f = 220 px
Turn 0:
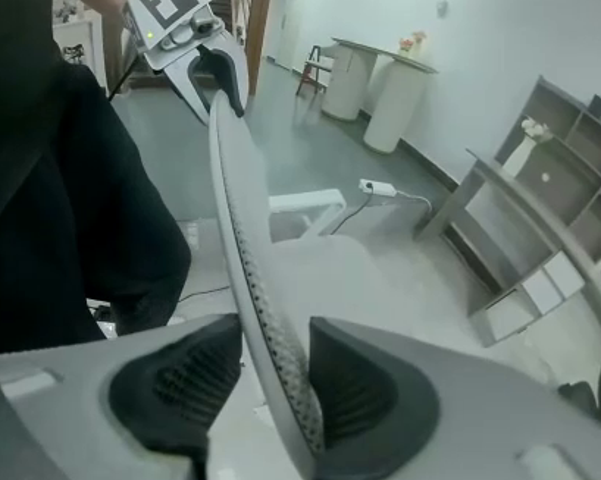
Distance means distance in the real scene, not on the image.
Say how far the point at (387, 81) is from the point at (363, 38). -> 1.20 m
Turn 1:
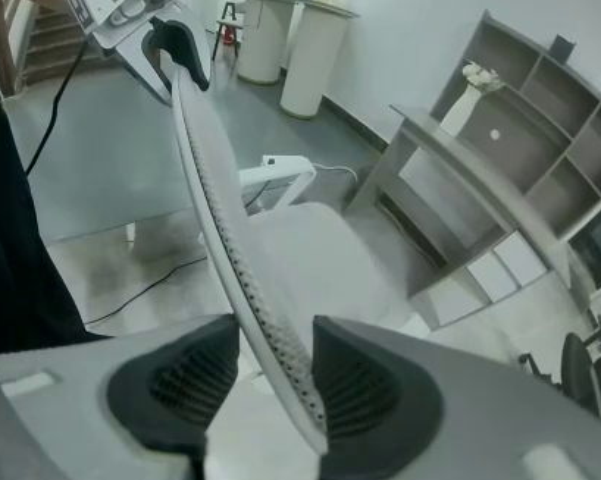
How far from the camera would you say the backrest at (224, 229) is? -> 0.12 m
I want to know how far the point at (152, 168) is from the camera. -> 0.84 m
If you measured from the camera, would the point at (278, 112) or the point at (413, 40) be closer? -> the point at (413, 40)
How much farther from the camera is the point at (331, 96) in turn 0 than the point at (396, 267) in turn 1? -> 0.67 m
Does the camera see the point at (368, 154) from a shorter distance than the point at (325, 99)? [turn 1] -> yes
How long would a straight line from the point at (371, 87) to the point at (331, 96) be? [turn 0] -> 0.48 m
